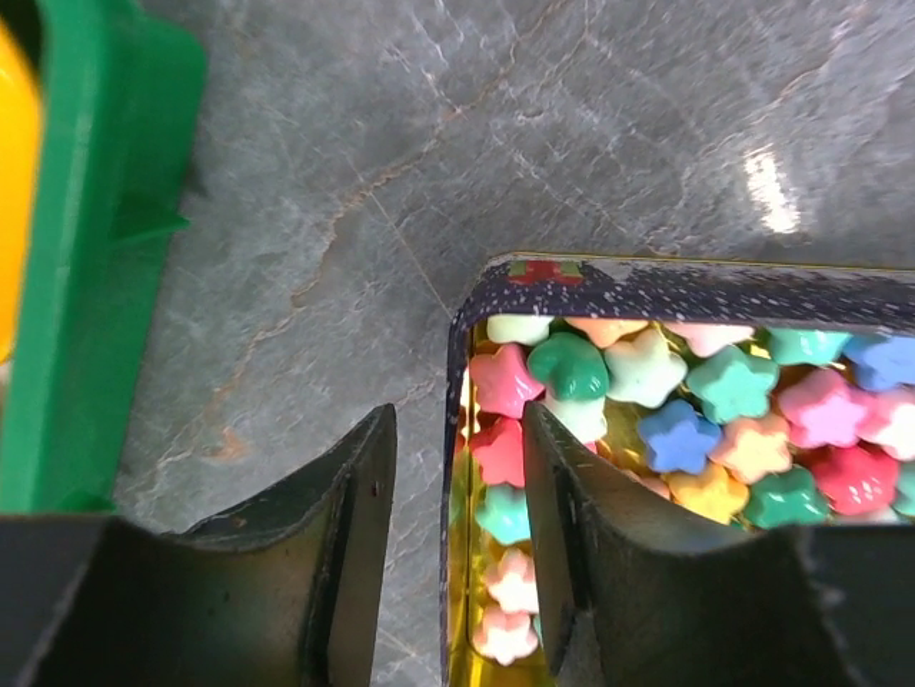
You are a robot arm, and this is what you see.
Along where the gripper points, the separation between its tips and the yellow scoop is 47 mm.
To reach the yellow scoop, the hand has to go left.
